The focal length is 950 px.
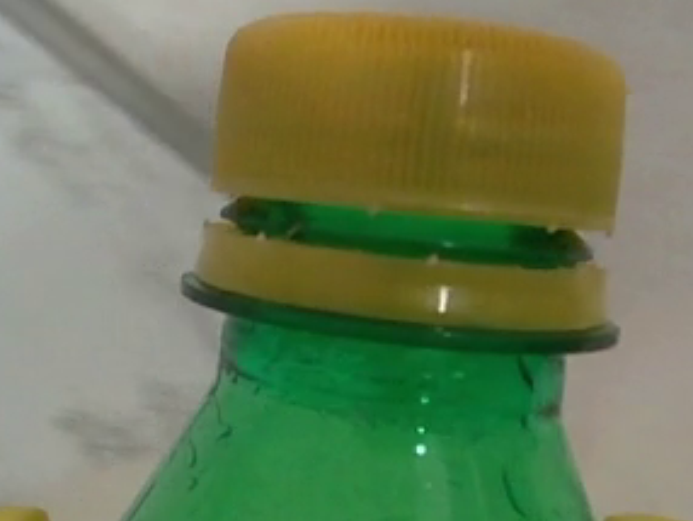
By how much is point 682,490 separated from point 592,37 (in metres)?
0.553

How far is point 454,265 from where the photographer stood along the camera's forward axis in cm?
7.1

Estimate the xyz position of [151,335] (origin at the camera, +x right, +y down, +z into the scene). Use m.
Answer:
(-0.100, 0.038, 0.482)

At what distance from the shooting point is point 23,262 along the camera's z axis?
0.427m

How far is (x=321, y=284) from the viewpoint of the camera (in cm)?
7.3

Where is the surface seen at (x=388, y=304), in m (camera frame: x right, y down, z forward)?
(0.003, 0.003, 0.071)

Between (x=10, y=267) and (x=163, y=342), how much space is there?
0.316 feet

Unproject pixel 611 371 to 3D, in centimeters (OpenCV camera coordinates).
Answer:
(21.6, 9.1, 78.0)

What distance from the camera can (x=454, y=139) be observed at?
0.069m

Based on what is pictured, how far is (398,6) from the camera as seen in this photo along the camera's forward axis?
0.462 metres

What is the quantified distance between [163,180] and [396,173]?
45.7cm

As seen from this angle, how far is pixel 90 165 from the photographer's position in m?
0.473

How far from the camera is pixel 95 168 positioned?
47.6 centimetres

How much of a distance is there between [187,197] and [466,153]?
46.7 centimetres

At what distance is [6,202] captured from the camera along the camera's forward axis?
16.82 inches

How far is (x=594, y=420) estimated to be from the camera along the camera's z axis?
34.29 inches
